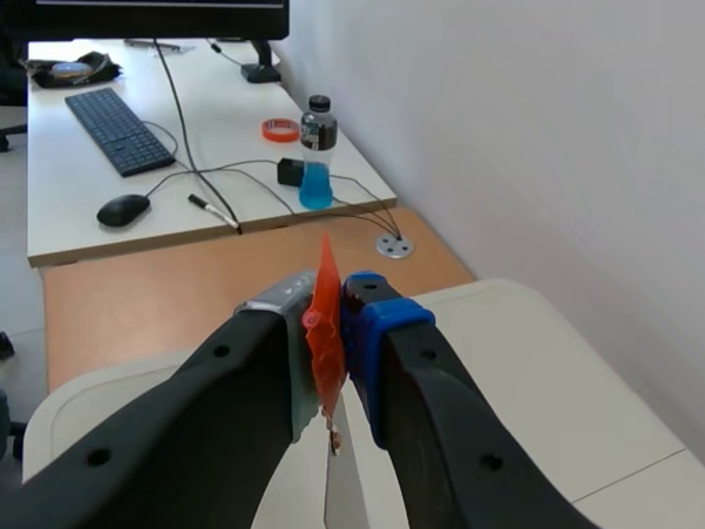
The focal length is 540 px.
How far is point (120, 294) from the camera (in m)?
0.86
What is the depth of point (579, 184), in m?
0.75
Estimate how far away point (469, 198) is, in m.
0.98
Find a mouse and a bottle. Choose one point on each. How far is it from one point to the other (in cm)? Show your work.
Mouse: pixel (120, 210), depth ≈ 97.0 cm
Bottle: pixel (319, 124), depth ≈ 97.7 cm
Offset in the image plane ≈ 39.4 cm
Depth offset = 97.7 - 97.0 = 0.7 cm
Total distance = √(offset in the image plane² + depth offset²) = √(39.4² + 0.7²) = 39.4 cm
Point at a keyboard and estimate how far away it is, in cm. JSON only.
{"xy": [117, 131], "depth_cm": 119.8}
